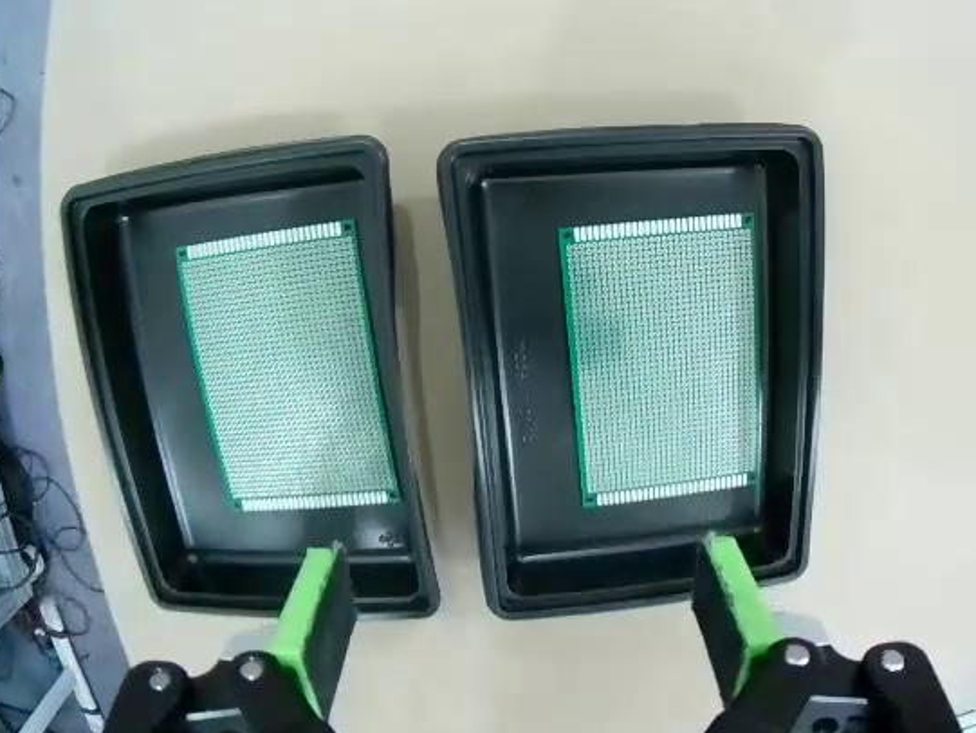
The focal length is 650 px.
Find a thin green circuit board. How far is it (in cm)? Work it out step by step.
Location: (661, 293)
Edge pixels: (572, 367), (761, 351)
Size in pixels = sqrt((761 - 572)**2 + (367 - 351)**2) = 190 px
Physical size ~ 8.0 cm
Depth = focal length * physical size / size in pixels = 650 * 8.0 / 190 = 27.4 cm
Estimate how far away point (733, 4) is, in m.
0.227
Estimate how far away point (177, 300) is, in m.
0.246
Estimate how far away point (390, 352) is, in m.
0.236
